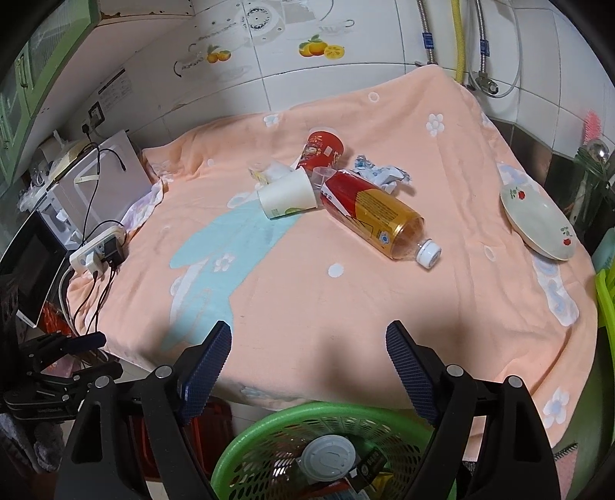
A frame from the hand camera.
Between the spot at [329, 367] and the spot at [141, 326], the one more in the foreground is the spot at [329, 367].
Seen from the camera, the spot at [136, 109] lies at a depth of 469 mm.
From the viewpoint of this photo, the spot at [401, 445] is 219 mm away.
From the spot at [352, 70] to the spot at [141, 326] it is 635 mm.
The range from the camera to the spot at [240, 99] is 469 mm.
